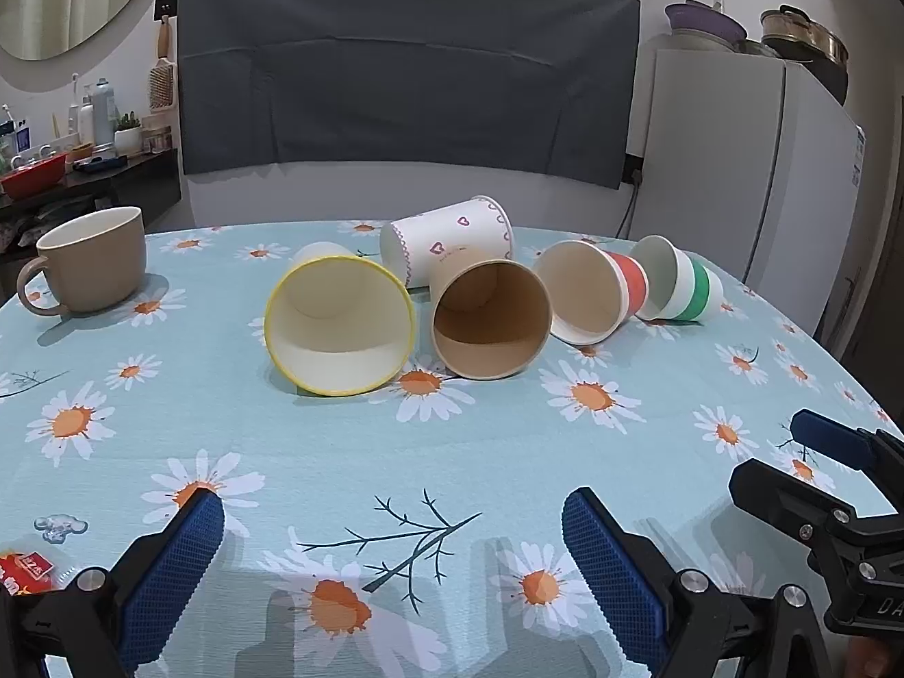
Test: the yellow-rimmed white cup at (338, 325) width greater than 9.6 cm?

no

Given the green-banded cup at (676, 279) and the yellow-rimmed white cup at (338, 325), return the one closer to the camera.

The yellow-rimmed white cup sits closer.

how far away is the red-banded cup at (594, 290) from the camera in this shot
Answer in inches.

Somewhere near 10.3 in.

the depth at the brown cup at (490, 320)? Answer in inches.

10.8 in.

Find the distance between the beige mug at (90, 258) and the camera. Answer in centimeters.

Depth: 25.1 cm.

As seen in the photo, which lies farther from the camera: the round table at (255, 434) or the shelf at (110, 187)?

The shelf lies farther out.

